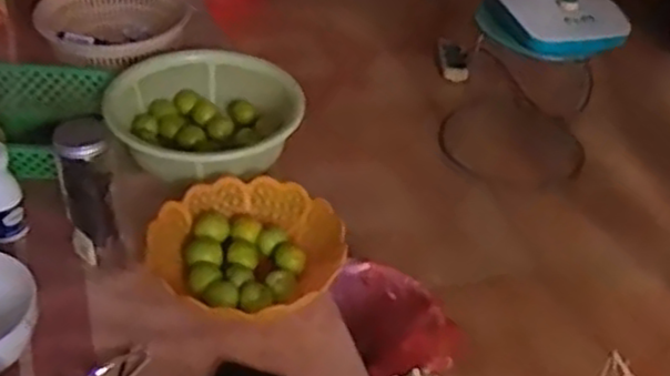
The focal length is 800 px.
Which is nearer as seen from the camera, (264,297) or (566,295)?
(264,297)

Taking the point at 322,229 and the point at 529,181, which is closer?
the point at 322,229

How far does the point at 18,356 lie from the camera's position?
723 millimetres

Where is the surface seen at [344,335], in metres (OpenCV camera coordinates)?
(0.010, 0.147, 0.788)

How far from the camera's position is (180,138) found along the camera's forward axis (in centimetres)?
99.0

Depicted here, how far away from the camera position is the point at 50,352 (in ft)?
2.58

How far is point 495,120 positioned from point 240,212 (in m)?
1.10

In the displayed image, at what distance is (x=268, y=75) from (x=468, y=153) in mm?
829

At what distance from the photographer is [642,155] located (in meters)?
1.76

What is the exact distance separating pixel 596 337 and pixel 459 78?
780mm

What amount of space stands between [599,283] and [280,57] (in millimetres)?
861

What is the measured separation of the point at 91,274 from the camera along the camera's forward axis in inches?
33.61

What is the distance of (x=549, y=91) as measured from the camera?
6.203ft

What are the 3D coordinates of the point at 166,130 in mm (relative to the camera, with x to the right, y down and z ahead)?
(-215, -74, 1032)

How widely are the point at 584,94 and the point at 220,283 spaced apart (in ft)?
4.36

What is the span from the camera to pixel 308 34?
1939 mm

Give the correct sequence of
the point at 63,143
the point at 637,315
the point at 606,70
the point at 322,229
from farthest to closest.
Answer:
the point at 606,70, the point at 637,315, the point at 322,229, the point at 63,143

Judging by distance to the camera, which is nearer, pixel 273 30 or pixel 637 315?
pixel 637 315

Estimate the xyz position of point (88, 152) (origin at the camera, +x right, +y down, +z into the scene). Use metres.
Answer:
(-0.233, -0.033, 0.765)

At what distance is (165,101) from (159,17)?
24.7cm

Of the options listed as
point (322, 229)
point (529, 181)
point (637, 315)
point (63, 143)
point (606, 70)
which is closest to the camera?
point (63, 143)

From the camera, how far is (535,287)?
1.49m

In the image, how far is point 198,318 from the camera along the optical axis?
2.498 feet
